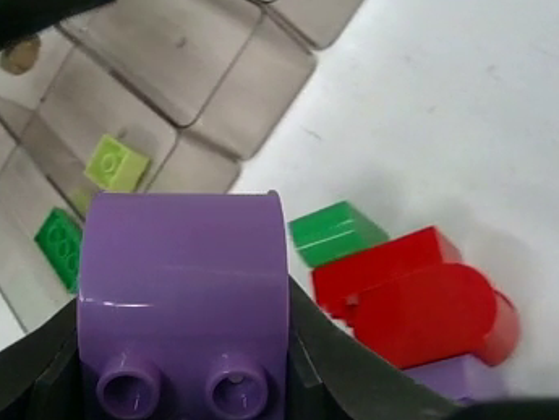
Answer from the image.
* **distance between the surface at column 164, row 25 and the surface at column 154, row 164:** 11 centimeters.
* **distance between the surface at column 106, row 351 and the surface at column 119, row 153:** 35 centimeters.
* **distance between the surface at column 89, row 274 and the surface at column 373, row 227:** 23 centimeters.
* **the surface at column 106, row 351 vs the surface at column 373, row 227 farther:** The surface at column 373, row 227.
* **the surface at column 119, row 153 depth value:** 43 centimeters.
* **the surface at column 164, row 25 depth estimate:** 46 centimeters.
